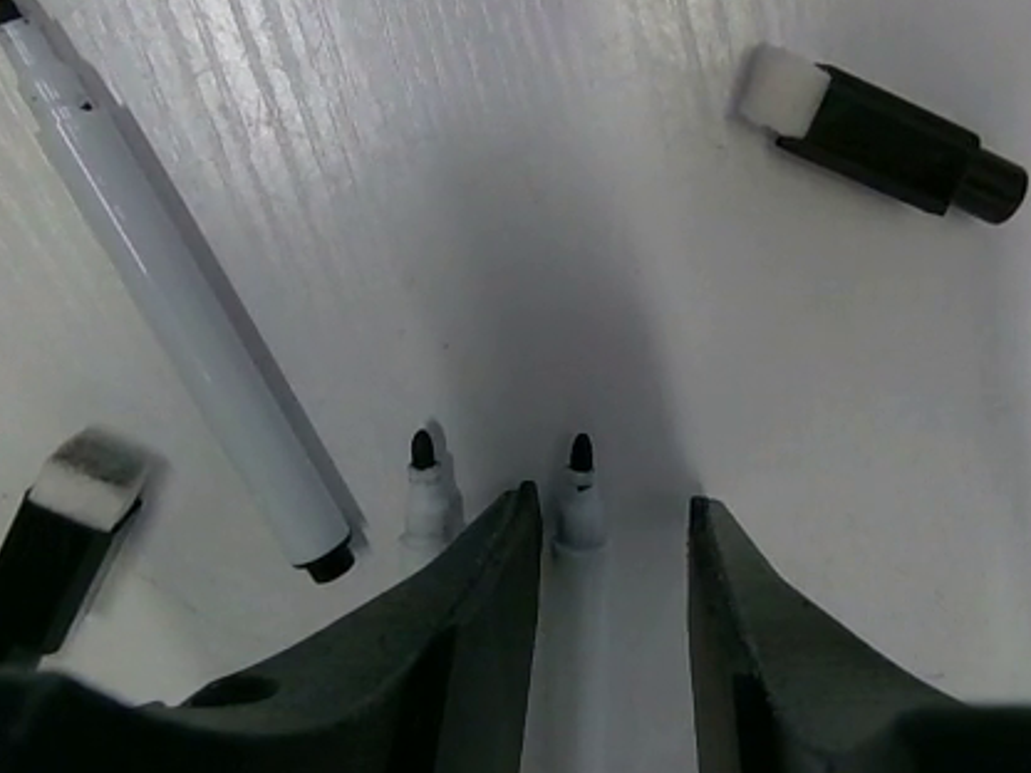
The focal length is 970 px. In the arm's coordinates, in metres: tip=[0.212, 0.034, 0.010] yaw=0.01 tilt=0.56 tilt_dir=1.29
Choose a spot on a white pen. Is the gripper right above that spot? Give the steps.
White pen: at (80, 139)
Where the gripper would land: (614, 513)
Error right in the image ≈ -0.066 m
Error up in the image ≈ 0.057 m
Image right, in the arm's axes = (cos(yaw), sin(yaw)) = (cos(0.01), sin(0.01)) = (1.000, 0.010)
Image up, in the arm's axes = (-sin(yaw), cos(yaw)) = (-0.010, 1.000)
Move = error right × image right + error up × image up = -0.066 × (1.000, 0.010) + 0.057 × (-0.010, 1.000) = (-0.067, 0.056) m
Target = tip + move = (0.212, 0.034) + (-0.067, 0.056) = (0.145, 0.090) m
Length of the move = √((-0.067)² + 0.056²) = 0.087 m
Lined up (within 0.02 m)? 0.087 ≥ 0.02, so no
